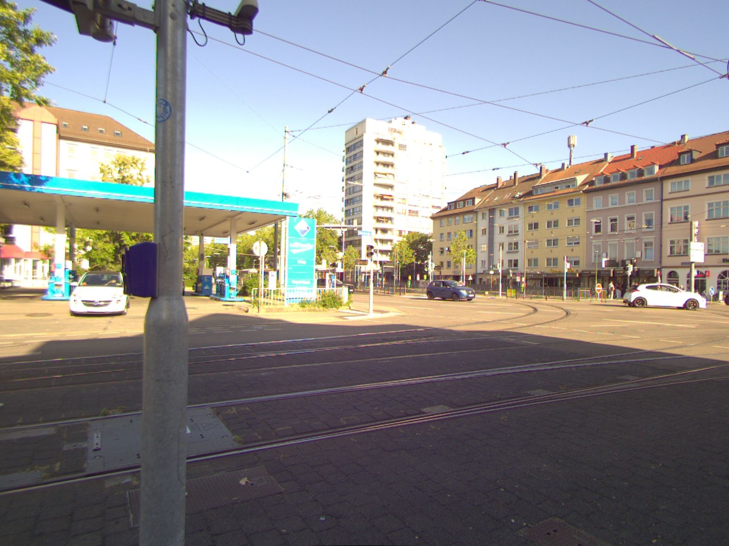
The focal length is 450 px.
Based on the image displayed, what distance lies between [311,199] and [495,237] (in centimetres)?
5136

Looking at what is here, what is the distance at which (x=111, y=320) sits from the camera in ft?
45.5

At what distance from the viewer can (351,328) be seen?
1201cm

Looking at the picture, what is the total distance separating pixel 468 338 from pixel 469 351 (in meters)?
2.00

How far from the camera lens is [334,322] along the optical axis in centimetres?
1392

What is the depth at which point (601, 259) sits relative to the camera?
6077cm

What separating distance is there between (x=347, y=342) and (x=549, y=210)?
66.5 metres

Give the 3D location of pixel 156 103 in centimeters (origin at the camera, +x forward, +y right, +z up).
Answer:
(158, -73, 58)

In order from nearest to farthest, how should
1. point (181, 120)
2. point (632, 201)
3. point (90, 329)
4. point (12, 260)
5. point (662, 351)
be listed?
1. point (181, 120)
2. point (662, 351)
3. point (90, 329)
4. point (12, 260)
5. point (632, 201)

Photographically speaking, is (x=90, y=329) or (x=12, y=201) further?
(x=12, y=201)

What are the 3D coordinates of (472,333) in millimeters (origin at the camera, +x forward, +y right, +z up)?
(11108, 2678, -1450)

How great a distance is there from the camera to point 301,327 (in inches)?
481

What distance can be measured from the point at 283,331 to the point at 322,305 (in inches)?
316

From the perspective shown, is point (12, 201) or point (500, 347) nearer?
point (500, 347)

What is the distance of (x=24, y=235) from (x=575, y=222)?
68738mm

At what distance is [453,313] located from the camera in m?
18.0

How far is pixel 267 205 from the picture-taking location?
2343 centimetres

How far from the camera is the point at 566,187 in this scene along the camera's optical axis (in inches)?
2585

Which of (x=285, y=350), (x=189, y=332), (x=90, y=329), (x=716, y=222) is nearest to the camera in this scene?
(x=285, y=350)

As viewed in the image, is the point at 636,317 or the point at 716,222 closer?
the point at 636,317

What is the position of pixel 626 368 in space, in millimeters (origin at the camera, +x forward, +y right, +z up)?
(7007, 4077, -1442)

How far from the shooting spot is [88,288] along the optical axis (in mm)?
15393

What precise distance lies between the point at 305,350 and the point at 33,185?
16864 mm
